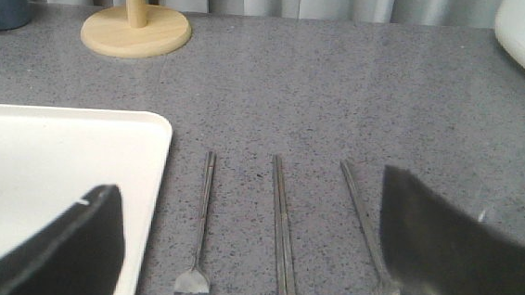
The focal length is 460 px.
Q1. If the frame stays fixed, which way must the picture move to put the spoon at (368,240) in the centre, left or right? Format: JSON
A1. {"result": "left"}

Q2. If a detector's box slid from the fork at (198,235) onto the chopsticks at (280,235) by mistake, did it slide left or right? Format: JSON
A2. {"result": "right"}

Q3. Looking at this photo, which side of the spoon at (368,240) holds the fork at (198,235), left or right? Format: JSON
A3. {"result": "left"}

